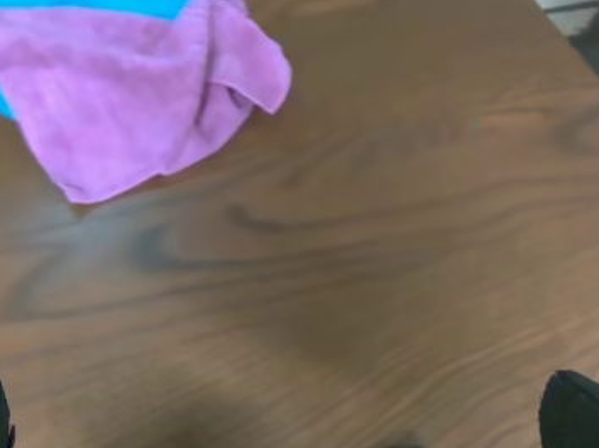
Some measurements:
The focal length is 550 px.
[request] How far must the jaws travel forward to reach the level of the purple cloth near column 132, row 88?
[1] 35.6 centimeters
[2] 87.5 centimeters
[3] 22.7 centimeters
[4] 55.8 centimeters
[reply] 1
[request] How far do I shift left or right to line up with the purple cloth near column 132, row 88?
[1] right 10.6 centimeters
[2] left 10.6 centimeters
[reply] 2
